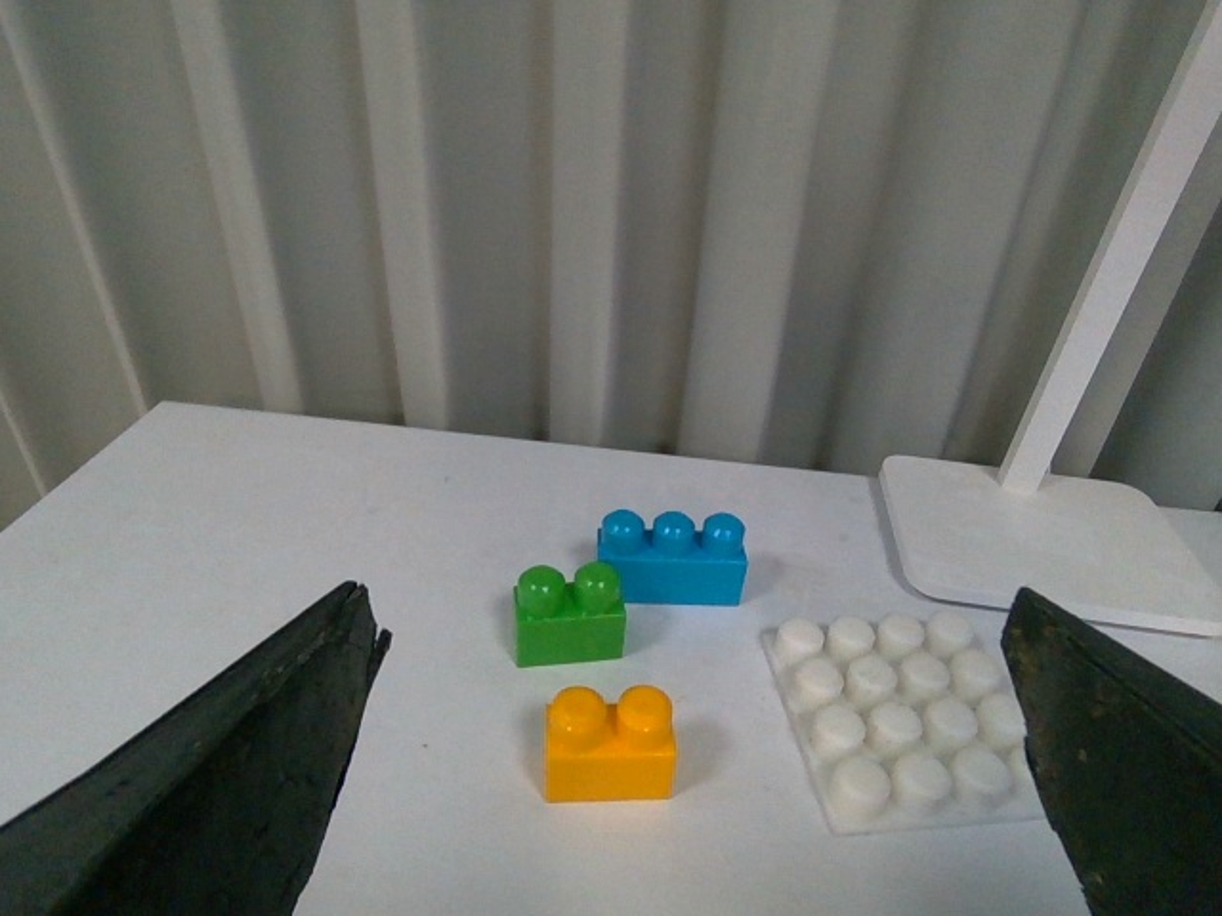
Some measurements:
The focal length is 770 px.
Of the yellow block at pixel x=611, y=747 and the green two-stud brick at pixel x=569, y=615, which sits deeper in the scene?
The green two-stud brick

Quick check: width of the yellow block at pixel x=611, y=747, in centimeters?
6.4 cm

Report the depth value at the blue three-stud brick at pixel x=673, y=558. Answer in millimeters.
488 mm

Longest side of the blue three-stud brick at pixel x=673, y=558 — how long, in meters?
0.097 m

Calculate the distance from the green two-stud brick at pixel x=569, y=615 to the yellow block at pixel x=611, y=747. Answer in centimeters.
9.1 cm

